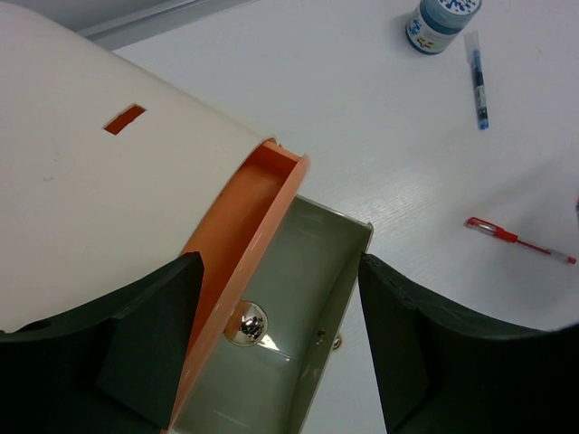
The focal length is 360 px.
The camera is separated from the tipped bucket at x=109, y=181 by fifteen centimetres.
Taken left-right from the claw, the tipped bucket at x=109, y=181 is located seven centimetres left.
